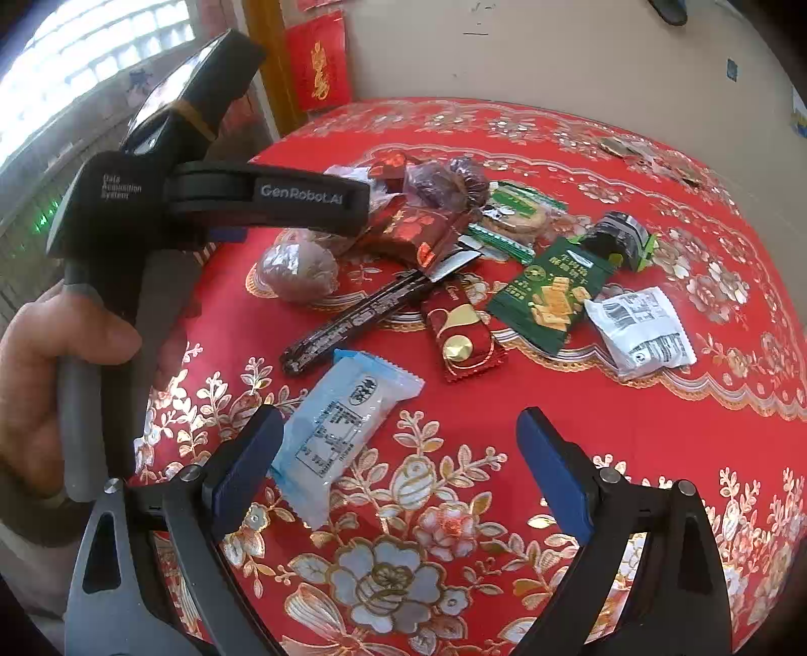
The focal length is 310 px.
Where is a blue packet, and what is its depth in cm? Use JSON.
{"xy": [343, 429], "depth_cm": 13.0}
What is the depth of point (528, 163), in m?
0.296
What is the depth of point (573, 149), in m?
0.324
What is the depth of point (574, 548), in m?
0.098
